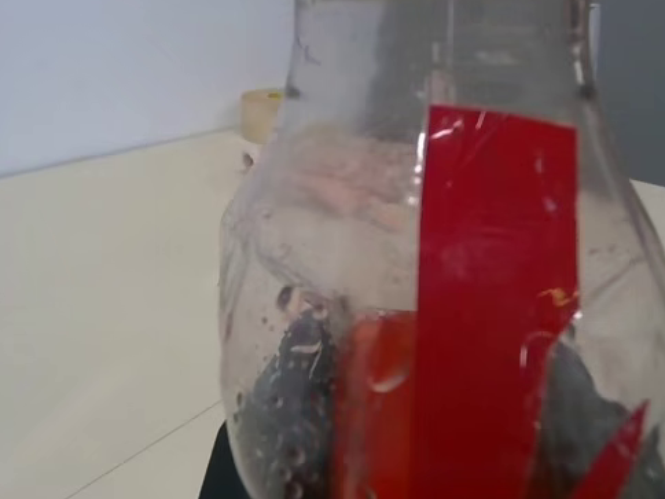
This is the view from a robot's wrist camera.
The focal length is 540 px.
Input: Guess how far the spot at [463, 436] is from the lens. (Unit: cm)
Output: 5.7
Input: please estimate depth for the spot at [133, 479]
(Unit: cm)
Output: 21.8
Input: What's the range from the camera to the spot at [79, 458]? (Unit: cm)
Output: 22.8
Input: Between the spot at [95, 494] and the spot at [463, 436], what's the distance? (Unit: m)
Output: 0.202
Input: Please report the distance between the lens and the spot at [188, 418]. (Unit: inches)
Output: 9.7
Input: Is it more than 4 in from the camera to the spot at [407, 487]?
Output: no
